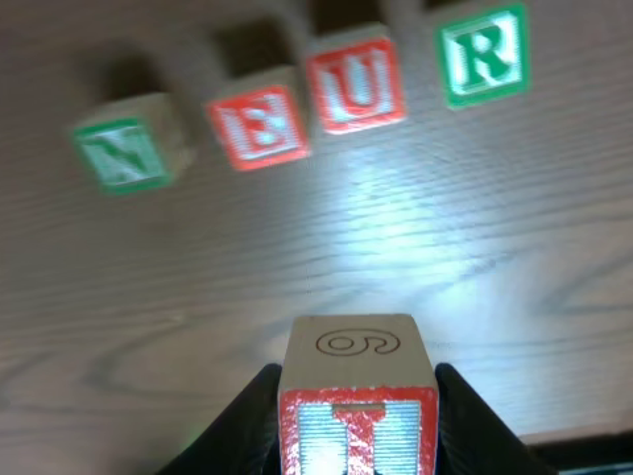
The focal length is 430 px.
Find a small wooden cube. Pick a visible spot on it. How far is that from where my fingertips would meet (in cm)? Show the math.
Where the fingertips would meet: pixel (347, 389), depth ≈ 9.5 cm
Small wooden cube: pixel (129, 137), depth ≈ 16.3 cm
Forward = object depth − fingertip depth = 16.3 − 9.5 = 6.8 cm
Right of the fingertips ≈ -8.4 cm
Down from the fingertips ≈ -7.2 cm
Straight-line distance = √(forward² + right² + down²) = √(6.8² + (-8.4)² + (-7.2)²) = 13.0 cm
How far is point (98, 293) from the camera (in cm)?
24.9
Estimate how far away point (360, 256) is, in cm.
23.3
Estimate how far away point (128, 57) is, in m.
0.174
